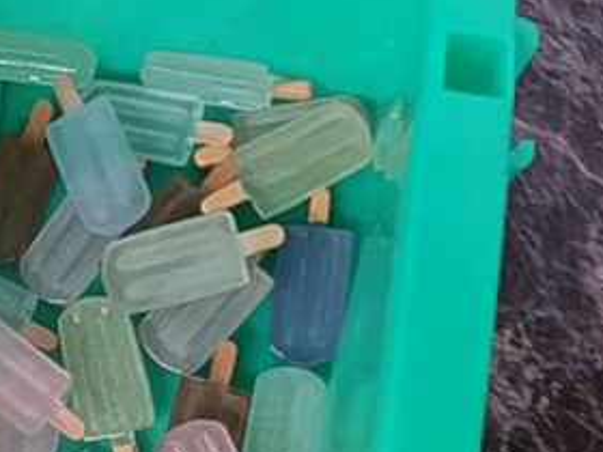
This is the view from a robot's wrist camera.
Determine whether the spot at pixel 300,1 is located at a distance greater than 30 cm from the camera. No.
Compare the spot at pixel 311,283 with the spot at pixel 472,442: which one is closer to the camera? The spot at pixel 472,442 is nearer.
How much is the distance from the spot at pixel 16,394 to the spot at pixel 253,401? It comes to 4.6 cm.
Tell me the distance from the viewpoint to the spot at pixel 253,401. Close to 13.5 cm.
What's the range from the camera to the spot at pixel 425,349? It's 6.8 cm away.
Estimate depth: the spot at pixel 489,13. Roughly 7.6 cm.
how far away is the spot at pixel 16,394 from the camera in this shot The camera is 13.3 cm from the spot at pixel 16,394.
